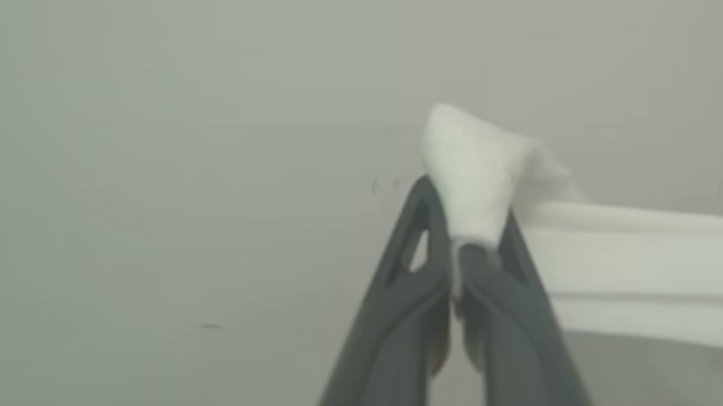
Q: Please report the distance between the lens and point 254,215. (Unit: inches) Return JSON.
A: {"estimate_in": 15.4}
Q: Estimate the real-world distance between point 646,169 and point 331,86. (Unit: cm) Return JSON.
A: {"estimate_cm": 20.2}
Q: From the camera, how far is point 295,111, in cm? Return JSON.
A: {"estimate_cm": 36.7}
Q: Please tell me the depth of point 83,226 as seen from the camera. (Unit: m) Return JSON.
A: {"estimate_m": 0.397}
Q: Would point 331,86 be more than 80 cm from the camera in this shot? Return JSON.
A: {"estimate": false}
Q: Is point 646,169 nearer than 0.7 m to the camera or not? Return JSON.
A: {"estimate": true}
